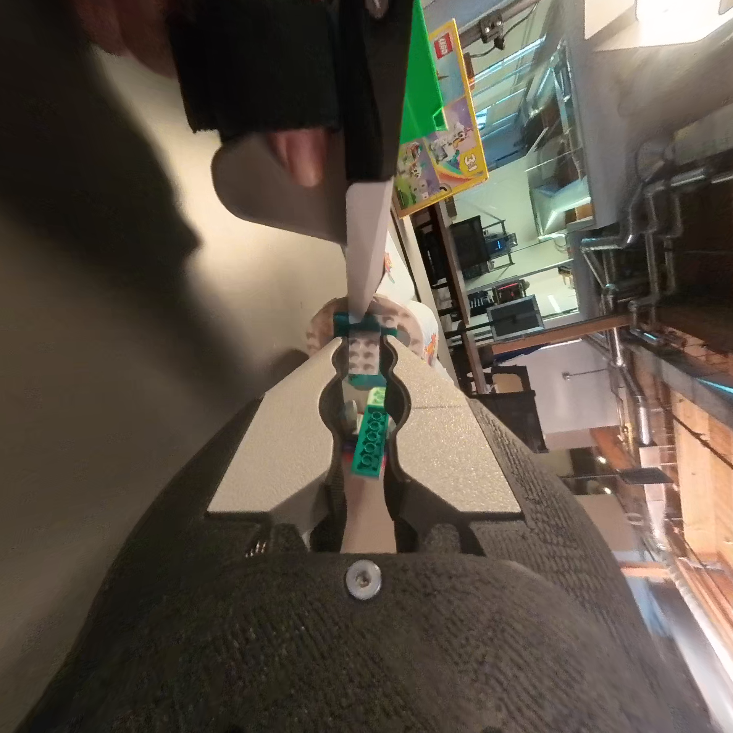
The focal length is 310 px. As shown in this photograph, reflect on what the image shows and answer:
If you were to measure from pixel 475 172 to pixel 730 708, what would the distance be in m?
7.06

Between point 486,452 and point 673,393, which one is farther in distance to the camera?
point 673,393

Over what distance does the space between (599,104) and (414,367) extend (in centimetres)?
541.9

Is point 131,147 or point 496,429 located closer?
point 496,429

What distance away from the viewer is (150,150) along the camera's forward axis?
0.11 metres

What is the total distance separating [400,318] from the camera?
15.1cm

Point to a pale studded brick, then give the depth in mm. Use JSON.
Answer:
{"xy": [363, 355], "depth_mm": 154}

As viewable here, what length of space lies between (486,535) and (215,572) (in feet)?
0.16

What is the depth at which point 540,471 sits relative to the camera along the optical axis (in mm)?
72

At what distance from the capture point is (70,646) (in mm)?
68

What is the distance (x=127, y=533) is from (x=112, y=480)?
0.048 feet

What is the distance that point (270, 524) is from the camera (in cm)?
6.3

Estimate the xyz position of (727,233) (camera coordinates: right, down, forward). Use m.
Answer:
(3.567, -1.316, 3.043)

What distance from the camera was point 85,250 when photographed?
88 millimetres

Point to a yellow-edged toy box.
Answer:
(445, 135)

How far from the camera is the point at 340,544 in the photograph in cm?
16.4

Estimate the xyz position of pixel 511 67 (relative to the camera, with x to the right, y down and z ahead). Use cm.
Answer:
(231.7, -477.0, 490.5)

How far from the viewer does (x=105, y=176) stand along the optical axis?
0.319 feet

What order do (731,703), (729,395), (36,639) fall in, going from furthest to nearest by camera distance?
1. (731,703)
2. (729,395)
3. (36,639)
